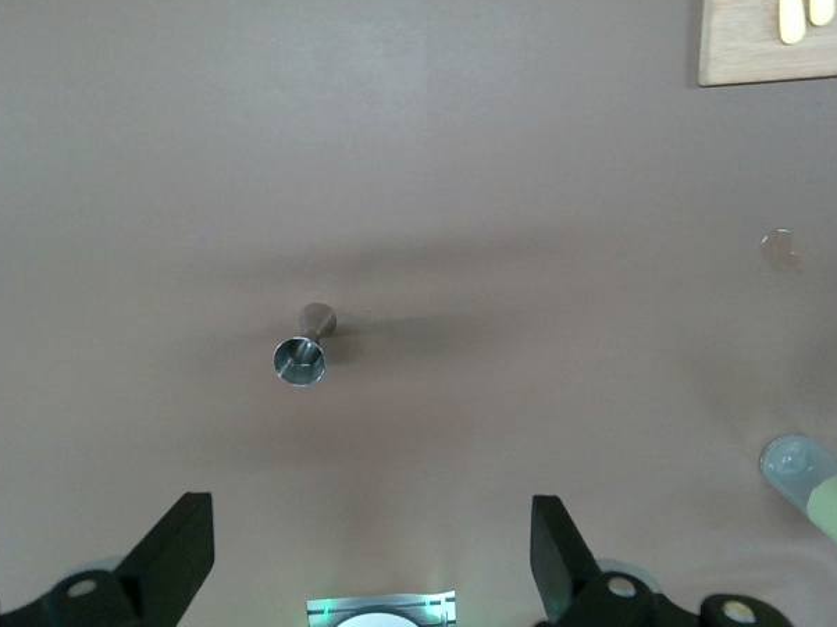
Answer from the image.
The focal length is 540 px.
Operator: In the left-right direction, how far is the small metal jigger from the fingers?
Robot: Left: 9.1 centimetres.
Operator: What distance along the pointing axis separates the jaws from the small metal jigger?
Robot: About 32.1 centimetres.
